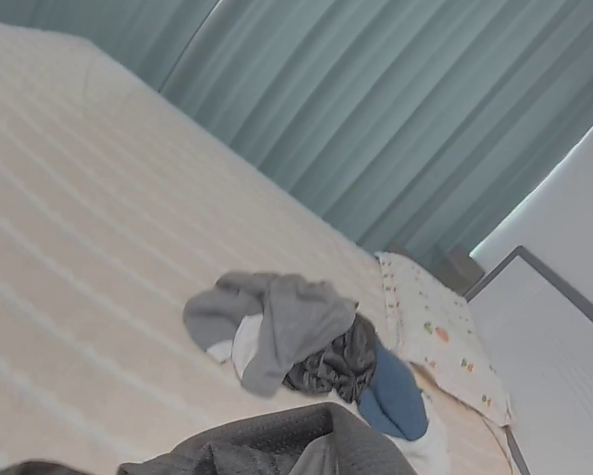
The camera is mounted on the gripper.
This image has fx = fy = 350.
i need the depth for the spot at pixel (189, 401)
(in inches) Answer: Roughly 14.8 inches.
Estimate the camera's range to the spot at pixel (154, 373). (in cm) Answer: Looks like 37.6 centimeters.
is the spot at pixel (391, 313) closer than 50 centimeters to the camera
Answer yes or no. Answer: no
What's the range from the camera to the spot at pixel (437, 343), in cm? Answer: I'd estimate 80.1 centimeters.
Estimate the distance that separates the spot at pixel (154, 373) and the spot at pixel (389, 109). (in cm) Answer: Estimated: 143.2 centimeters.
